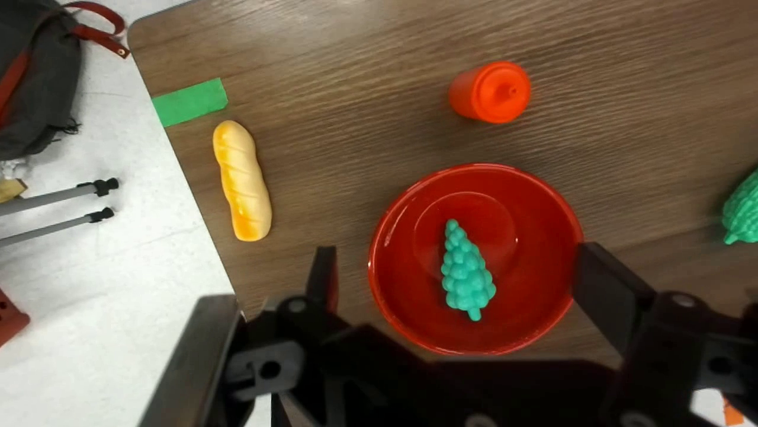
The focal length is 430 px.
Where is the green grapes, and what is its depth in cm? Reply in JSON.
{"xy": [467, 273], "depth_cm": 36.2}
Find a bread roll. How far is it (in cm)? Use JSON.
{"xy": [243, 180], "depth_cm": 34.9}
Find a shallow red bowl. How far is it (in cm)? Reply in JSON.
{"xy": [535, 237], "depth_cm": 36.5}
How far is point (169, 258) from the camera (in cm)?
122.3
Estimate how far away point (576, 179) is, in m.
0.36
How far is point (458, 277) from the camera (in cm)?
36.3
